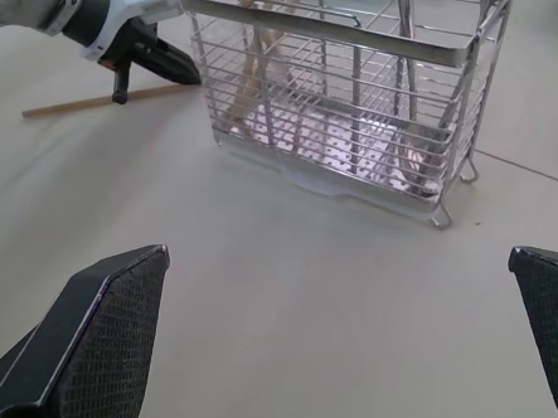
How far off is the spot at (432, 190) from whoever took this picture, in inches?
14 inches from the camera.
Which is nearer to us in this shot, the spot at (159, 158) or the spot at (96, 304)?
I'd say the spot at (96, 304).
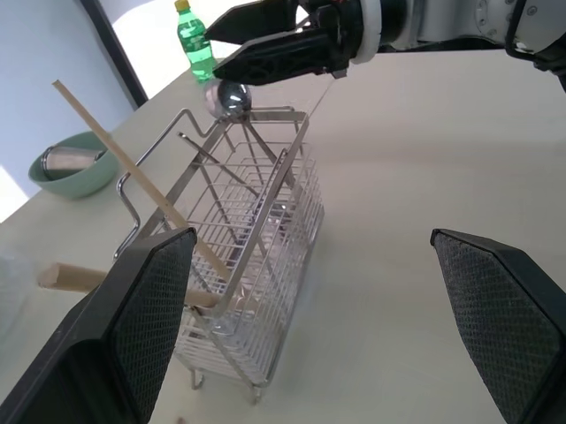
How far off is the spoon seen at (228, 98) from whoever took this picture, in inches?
13 inches from the camera.
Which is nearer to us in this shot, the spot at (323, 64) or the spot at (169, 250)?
I'd say the spot at (169, 250).
